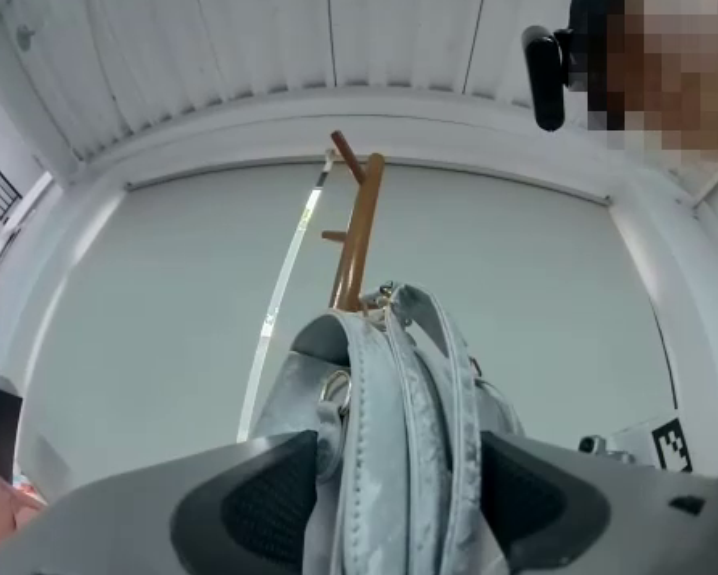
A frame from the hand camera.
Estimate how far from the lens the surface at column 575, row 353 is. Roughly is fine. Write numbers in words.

Sixty-three centimetres.

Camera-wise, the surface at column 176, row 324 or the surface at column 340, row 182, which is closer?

The surface at column 176, row 324.

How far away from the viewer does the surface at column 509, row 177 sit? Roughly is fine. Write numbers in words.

One hundred fourteen centimetres.

